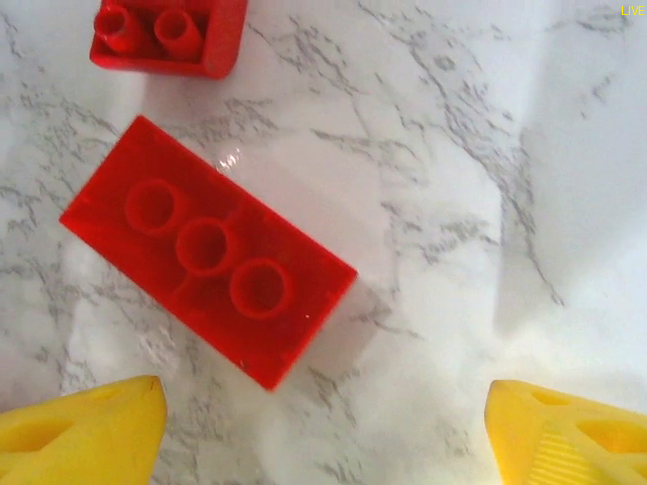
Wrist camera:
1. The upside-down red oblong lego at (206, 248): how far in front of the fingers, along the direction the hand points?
1.4 cm
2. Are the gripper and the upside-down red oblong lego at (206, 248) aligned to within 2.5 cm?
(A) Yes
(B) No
(B)
